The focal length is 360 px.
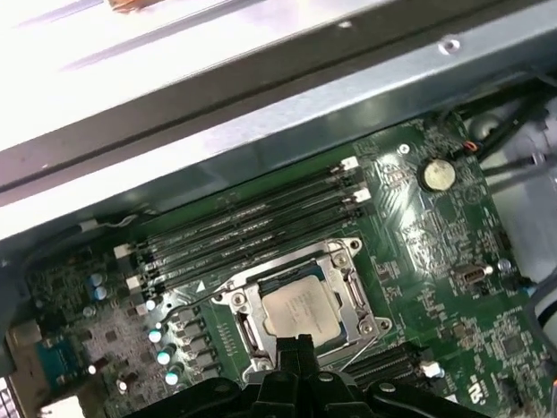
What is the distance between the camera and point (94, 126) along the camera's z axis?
7.9 cm

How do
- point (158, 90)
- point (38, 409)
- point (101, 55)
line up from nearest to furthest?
point (158, 90), point (38, 409), point (101, 55)

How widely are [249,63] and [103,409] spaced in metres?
0.242

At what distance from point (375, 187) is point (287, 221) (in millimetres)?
62

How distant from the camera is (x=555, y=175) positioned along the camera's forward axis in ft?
0.806

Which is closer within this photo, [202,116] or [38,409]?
[202,116]

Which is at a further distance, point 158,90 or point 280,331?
point 280,331

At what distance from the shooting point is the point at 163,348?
8.86 inches

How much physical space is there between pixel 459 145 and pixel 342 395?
7.54 inches

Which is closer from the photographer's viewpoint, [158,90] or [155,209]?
[158,90]

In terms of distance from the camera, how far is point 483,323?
0.759ft

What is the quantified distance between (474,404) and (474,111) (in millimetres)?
198

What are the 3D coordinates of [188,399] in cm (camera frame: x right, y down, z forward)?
(-2.6, 5.4, 9.9)

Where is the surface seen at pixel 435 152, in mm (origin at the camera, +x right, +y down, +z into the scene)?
(103, -37, 233)

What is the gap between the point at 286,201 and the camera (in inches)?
8.95

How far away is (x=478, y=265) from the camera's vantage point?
224mm

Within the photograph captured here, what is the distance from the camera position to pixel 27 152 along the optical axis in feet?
0.259

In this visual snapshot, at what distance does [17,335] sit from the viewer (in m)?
0.200

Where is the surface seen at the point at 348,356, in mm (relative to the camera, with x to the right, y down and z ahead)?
(45, 95, 227)

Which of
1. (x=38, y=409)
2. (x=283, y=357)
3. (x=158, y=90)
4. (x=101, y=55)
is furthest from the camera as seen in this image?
(x=101, y=55)

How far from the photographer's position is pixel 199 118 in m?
0.080

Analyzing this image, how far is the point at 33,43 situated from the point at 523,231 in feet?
1.218

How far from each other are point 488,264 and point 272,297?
0.466 feet
